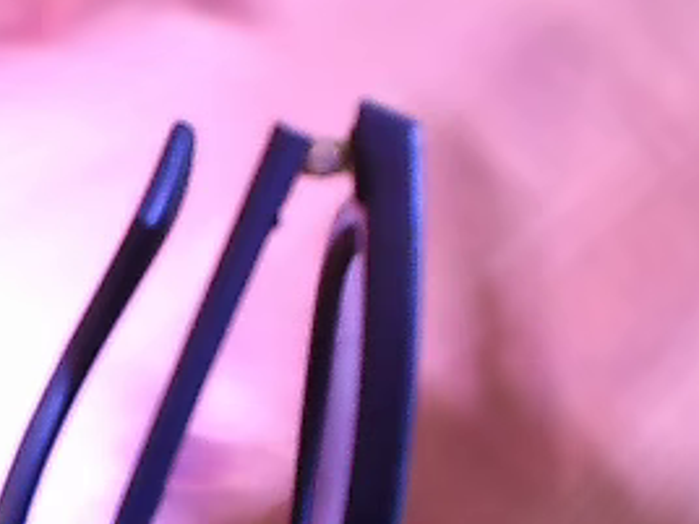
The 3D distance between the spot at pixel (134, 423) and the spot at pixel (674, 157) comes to 18.3cm.
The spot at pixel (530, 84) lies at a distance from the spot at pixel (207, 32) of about 9.3cm.
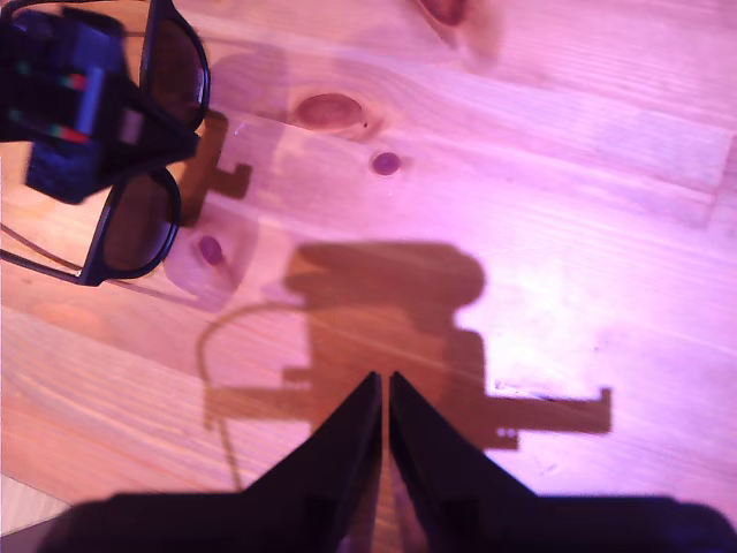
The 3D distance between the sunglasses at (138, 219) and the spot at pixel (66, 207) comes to 6.7cm.
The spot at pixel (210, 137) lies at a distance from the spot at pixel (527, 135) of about 16.3cm.
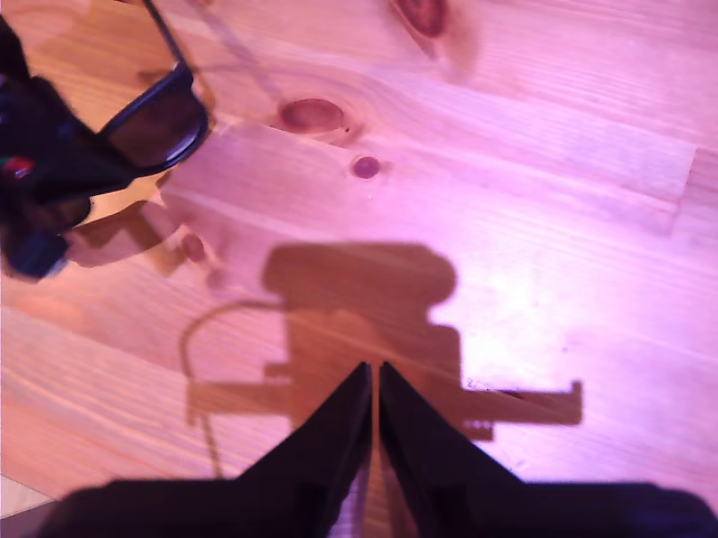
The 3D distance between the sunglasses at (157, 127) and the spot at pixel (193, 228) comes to 5.4cm.
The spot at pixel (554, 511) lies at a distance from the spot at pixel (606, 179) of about 22.5cm.
